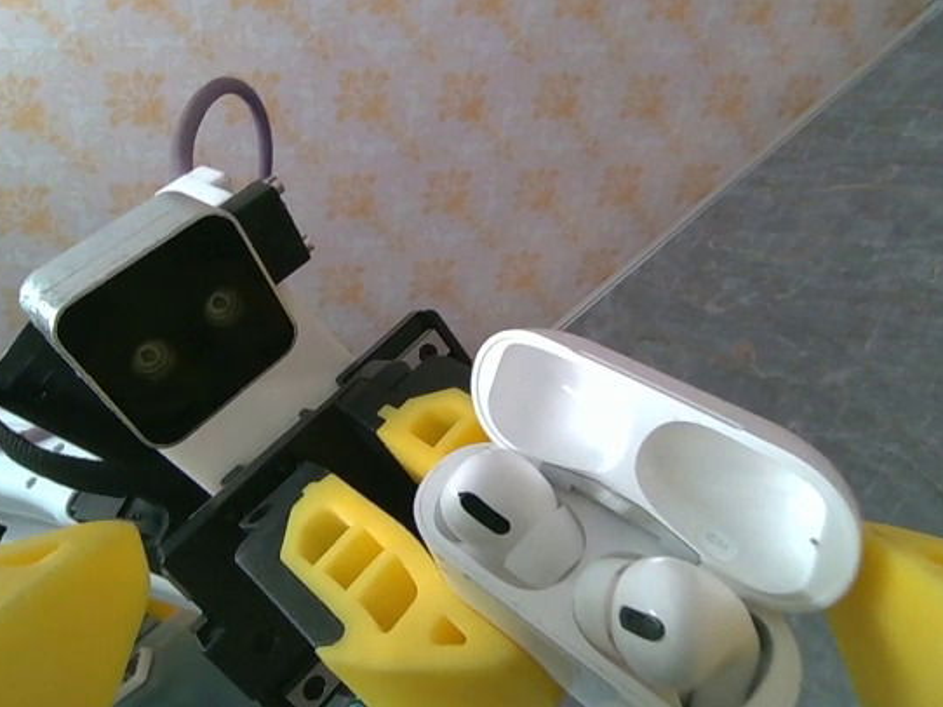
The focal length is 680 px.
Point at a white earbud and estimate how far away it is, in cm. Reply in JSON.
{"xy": [500, 507], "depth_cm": 9.5}
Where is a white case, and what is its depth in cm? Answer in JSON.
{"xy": [721, 490], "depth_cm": 8.9}
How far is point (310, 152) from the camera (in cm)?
62.6
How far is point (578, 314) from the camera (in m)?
0.69
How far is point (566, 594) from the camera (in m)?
0.09
